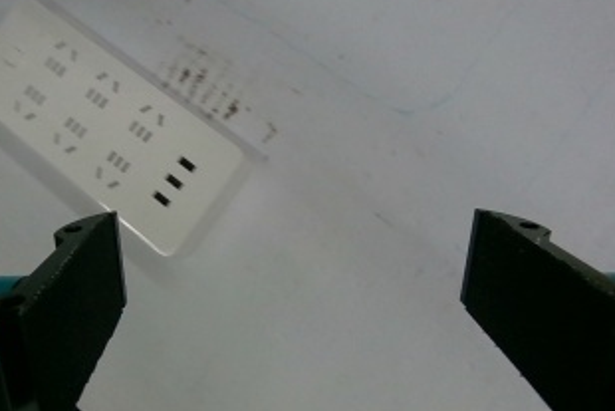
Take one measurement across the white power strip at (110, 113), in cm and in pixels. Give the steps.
True size ~ 8.7 cm
Opposite edges: (63, 174), (142, 74)
Size in the image = sqrt((142 - 63)**2 + (174 - 74)**2) = 127 px
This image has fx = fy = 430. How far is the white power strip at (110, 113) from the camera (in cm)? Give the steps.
Depth = focal length * true size / size in the image = 430 * 8.7 / 127 = 29.5 cm
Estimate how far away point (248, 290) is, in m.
0.294
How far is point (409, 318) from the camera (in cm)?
27.4
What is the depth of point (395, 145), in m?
0.286
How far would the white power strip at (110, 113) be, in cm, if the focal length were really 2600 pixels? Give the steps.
Depth = focal length * true size / size in the image = 2600 * 8.7 / 127 = 178.1 cm
